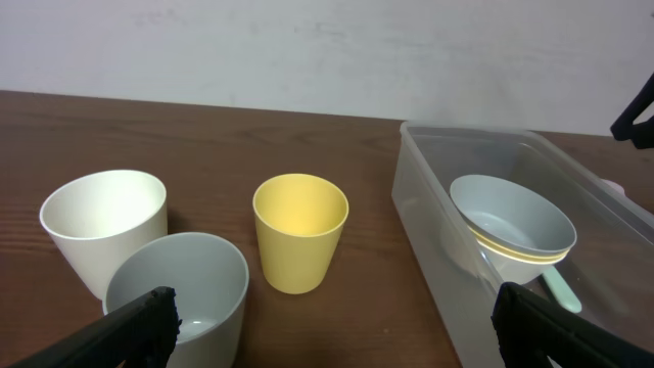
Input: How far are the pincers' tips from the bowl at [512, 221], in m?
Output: 0.339 m
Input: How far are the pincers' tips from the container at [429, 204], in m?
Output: 0.220 m
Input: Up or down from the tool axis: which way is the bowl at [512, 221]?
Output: down
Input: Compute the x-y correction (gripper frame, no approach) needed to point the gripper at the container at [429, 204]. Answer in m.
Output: 0.089 m right, then 0.074 m down
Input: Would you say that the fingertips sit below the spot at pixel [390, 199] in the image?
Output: yes
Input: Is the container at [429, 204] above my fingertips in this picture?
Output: yes
